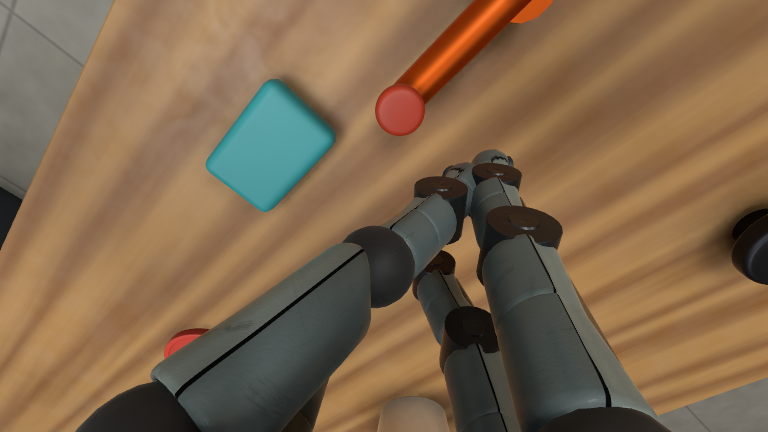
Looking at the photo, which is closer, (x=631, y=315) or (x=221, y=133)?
(x=221, y=133)

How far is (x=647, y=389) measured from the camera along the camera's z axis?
1.258ft

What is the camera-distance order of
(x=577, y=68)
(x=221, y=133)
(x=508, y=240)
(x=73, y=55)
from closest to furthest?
(x=508, y=240), (x=577, y=68), (x=221, y=133), (x=73, y=55)

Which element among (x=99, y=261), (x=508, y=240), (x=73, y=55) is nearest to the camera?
(x=508, y=240)

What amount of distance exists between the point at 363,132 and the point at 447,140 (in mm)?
63

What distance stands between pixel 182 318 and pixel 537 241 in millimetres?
396

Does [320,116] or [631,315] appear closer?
[320,116]

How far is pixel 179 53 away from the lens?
22.4cm

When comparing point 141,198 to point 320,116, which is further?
point 141,198

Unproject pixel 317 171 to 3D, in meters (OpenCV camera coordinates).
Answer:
(-0.053, -0.036, 0.263)

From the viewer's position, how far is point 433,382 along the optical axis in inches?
15.58

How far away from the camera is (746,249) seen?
0.24 meters

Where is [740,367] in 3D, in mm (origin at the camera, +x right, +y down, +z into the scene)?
(386, 164, 357)

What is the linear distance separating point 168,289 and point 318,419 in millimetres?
265

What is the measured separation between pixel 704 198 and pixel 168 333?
1.736ft

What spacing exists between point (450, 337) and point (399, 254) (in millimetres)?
39

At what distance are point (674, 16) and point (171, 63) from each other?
1.066ft

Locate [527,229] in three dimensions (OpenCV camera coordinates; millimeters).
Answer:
(33, 3, 77)

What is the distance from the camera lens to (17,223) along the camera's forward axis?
0.997ft

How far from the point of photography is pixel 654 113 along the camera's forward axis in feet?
0.75

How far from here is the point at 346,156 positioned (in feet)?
0.84

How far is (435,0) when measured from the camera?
7.96 inches

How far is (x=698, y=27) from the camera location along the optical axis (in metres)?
0.20
